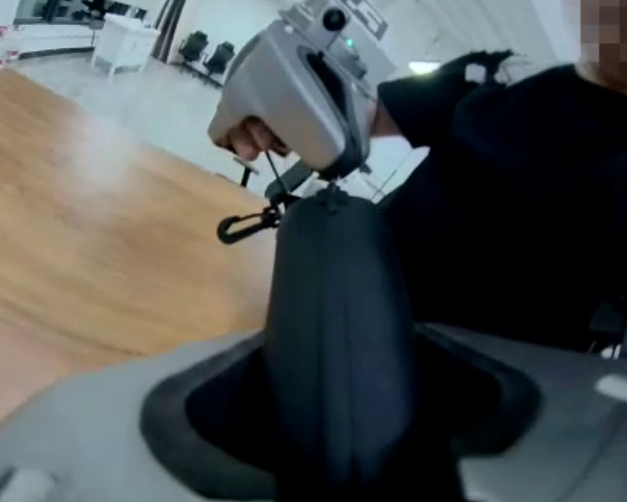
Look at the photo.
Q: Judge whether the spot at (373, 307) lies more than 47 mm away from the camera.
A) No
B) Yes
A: B
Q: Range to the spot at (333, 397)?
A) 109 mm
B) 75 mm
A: B
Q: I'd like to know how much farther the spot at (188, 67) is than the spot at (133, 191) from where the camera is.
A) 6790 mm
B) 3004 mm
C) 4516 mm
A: B
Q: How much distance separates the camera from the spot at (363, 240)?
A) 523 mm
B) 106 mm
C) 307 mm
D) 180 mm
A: B
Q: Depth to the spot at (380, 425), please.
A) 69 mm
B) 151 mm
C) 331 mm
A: A
